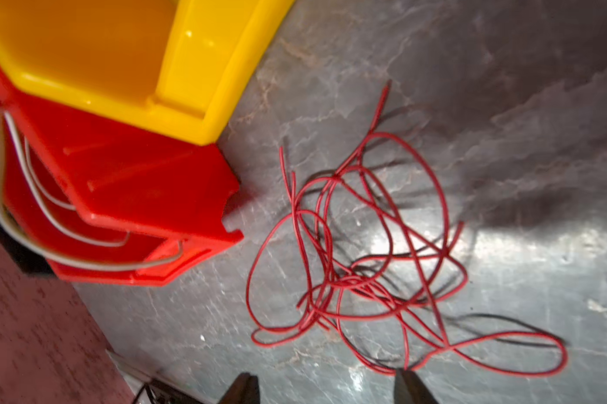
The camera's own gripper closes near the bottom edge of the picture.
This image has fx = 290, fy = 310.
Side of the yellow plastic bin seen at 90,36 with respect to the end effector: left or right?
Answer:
left
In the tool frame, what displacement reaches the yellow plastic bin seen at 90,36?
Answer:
91 mm to the left, 97 mm up, 68 mm forward.
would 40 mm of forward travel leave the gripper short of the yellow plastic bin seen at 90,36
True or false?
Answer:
True.
